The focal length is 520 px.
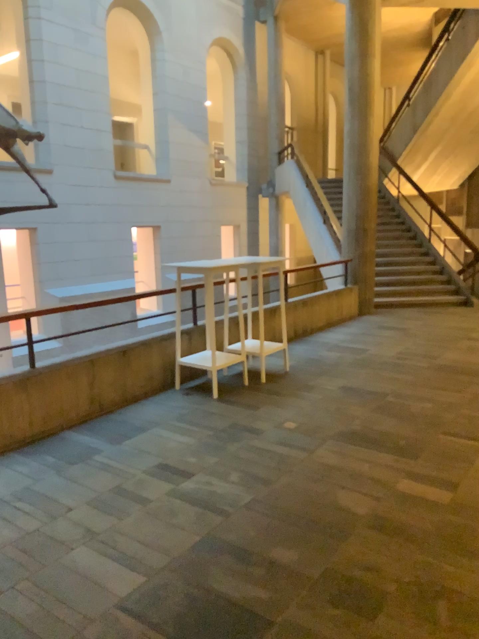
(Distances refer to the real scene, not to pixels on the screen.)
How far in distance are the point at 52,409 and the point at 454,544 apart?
9.41 feet

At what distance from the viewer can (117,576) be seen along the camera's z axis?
7.50 feet

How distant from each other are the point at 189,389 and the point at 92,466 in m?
1.57

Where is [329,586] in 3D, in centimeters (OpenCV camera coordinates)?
(38, 116, 220)

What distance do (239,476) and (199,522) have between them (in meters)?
0.52

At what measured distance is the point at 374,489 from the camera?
297cm

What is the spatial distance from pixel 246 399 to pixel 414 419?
4.51ft

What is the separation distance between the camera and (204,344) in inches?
188

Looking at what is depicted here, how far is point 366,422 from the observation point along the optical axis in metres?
3.97

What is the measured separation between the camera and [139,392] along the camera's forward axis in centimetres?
465

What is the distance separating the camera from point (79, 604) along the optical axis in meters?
2.13

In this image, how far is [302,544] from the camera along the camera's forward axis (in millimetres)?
2488

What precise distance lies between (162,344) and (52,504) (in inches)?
82.3

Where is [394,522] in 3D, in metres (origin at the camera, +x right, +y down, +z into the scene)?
(0.79, 1.06, 2.65)

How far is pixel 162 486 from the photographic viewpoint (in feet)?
10.0

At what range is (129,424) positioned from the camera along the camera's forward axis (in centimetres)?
404

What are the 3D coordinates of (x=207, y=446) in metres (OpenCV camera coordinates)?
(-0.22, 0.93, 3.60)

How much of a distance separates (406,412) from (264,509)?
71.7 inches
